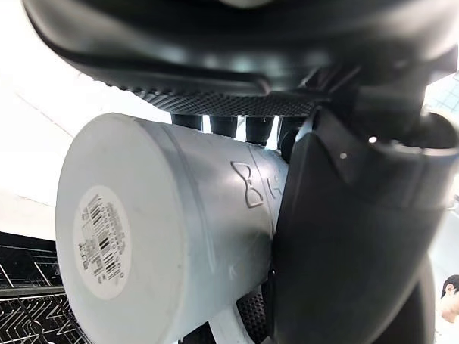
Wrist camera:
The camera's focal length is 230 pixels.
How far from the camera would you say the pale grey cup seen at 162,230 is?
around 56 mm
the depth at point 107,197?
around 68 mm
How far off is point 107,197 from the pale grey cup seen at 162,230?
around 24 mm
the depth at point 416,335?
around 58 mm
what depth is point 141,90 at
around 64 mm
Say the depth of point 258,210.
around 71 mm
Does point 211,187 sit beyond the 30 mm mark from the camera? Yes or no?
yes
